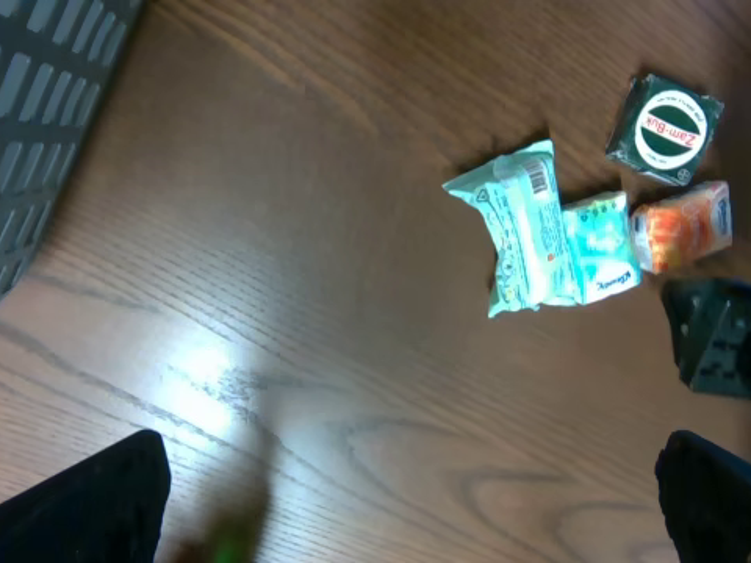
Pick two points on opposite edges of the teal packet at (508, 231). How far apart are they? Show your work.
Real size ≈ 10.8 cm
Edges: (497, 158), (520, 309)
Size in the image = √((520 - 497)² + (309 - 158)²) = 153 px
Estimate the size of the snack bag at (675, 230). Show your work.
Real size ≈ 7.9 cm
Edges: (635, 246), (730, 210)
Size in the image = √((730 - 635)² + (246 - 210)²) = 102 px
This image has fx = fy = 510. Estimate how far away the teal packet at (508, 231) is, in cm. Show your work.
Distance from the camera = focal length × real size / size in the image = 510 × 10.8 / 153 = 36.0 cm
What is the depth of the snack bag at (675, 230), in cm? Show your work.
Distance from the camera = focal length × real size / size in the image = 510 × 7.9 / 102 = 39.5 cm
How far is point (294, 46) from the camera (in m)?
0.335
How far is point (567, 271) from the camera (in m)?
0.369
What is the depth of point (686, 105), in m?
0.368
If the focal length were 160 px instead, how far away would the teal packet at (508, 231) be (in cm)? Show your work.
Distance from the camera = focal length × real size / size in the image = 160 × 10.8 / 153 = 11.3 cm
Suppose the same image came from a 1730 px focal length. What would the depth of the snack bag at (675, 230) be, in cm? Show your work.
Distance from the camera = focal length × real size / size in the image = 1730 × 7.9 / 102 = 134.0 cm
